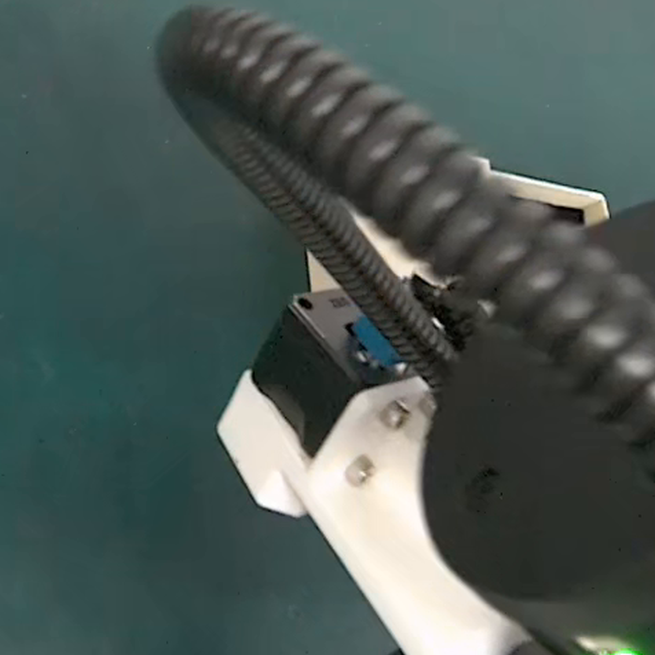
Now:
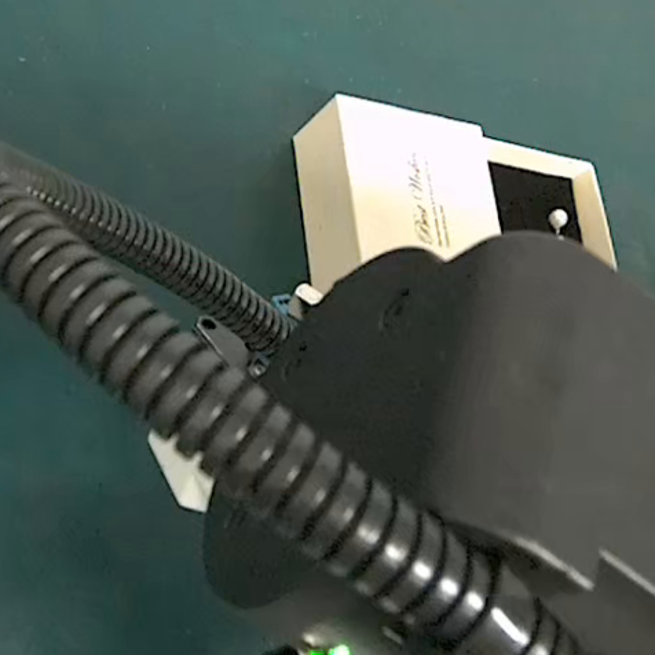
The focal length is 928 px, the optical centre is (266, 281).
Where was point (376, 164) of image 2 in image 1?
hidden
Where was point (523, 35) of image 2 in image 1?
[536, 61]
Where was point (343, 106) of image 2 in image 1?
hidden
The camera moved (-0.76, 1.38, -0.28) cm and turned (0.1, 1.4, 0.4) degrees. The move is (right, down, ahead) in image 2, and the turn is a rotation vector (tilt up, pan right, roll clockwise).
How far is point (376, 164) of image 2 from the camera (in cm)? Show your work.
In image 1: hidden, so can't triangulate
Estimated depth ≈ 35.7 cm
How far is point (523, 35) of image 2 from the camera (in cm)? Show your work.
In image 1: (536, 61)
Lens distortion: small, but non-square pixels can throw off triangulation
Estimated depth ≈ 48.4 cm
